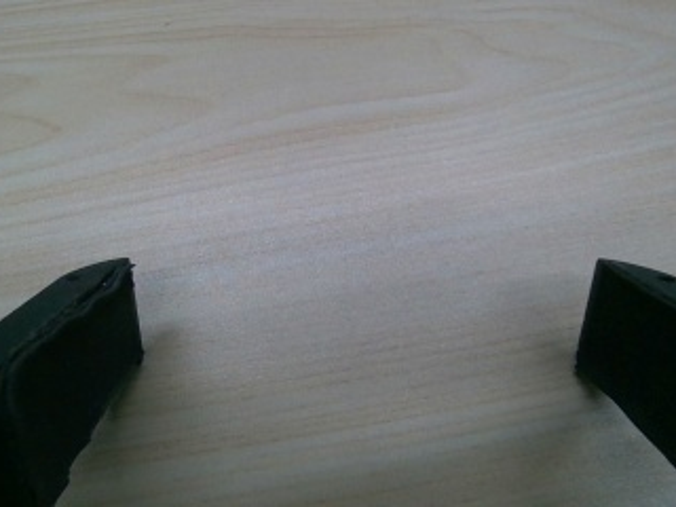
Is it the case that the surface at (199, 142) is closer to the camera than the surface at (332, 438)?
1. No
2. Yes
1
Say the depth of the surface at (434, 256).
1. 0.057 metres
2. 0.251 metres
3. 0.528 metres
4. 0.119 metres
4
how about the surface at (476, 102), is it farther than 0.058 metres from the camera
1. No
2. Yes
2
Range to the surface at (613, 119)?
1. 0.204 metres
2. 0.094 metres
3. 0.139 metres
4. 0.064 metres
3
Need to know how much deeper the surface at (668, 170) is than the surface at (626, 421).
1. 0.066 metres
2. 0.018 metres
3. 0.009 metres
4. 0.034 metres
4
